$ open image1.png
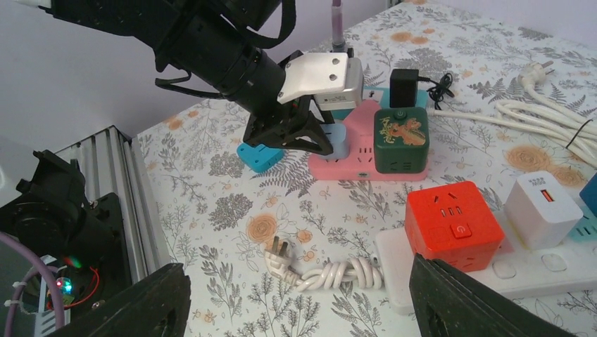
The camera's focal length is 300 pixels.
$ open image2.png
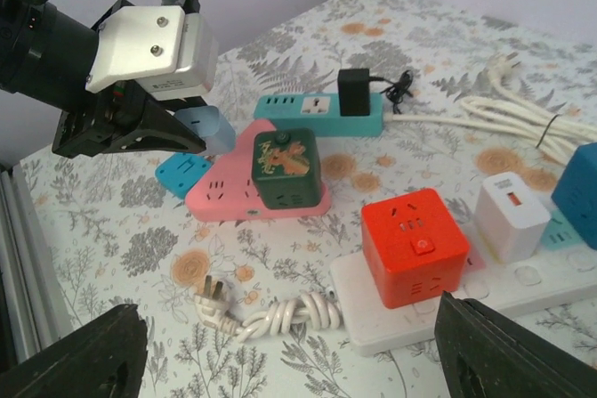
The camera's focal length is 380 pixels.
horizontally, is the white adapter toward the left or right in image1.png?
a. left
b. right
b
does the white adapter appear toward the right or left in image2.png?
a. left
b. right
b
